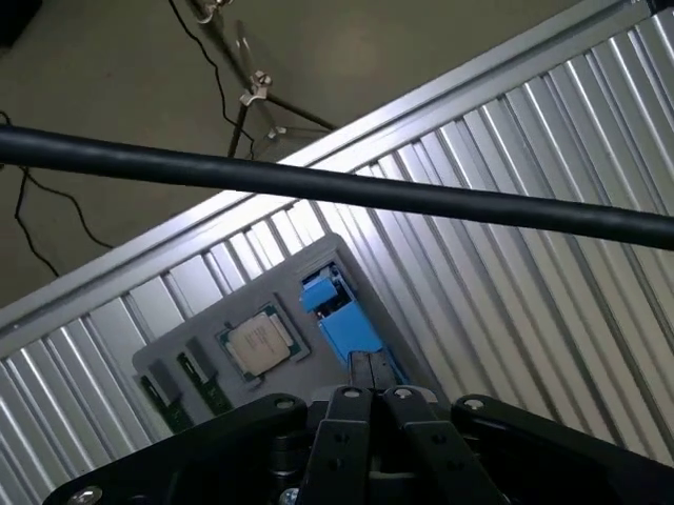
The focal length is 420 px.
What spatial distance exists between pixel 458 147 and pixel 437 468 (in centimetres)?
31.3

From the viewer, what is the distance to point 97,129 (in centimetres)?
120.9

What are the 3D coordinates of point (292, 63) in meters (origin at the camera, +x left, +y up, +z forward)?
(0.131, 0.569, 1.212)

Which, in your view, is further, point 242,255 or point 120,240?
point 120,240

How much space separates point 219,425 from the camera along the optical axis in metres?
0.095

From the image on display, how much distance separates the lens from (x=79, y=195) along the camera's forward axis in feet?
3.940

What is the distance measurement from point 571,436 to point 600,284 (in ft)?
1.030

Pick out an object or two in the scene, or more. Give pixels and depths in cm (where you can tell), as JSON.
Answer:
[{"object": "chip", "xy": [258, 342], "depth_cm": 33.2}, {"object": "table", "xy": [527, 284], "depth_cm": 35.2}, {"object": "holder", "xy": [317, 264]}, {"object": "disk", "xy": [343, 327], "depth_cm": 18.9}, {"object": "black cable", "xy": [337, 193]}]

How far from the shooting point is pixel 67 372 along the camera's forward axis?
35.4 cm

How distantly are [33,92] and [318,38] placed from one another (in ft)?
2.826

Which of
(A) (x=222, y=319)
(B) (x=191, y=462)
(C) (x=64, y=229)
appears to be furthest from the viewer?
(C) (x=64, y=229)

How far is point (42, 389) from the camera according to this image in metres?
0.355

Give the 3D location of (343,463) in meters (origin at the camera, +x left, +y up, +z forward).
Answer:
(-0.001, -0.039, 0.077)

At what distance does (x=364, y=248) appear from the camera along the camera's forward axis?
35.0cm

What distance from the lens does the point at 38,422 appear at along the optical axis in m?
0.357

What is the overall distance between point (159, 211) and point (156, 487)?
4.053 feet

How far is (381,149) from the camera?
34.6 centimetres

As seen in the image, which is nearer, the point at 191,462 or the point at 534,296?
the point at 191,462
